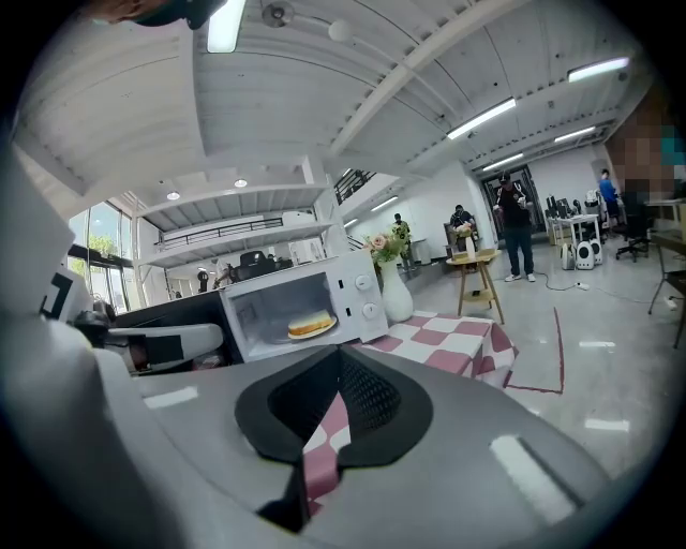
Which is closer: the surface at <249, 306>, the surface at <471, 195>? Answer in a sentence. The surface at <249, 306> is closest.
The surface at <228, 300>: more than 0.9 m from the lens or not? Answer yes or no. no
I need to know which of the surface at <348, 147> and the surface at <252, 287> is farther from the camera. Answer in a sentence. It would be the surface at <348, 147>.
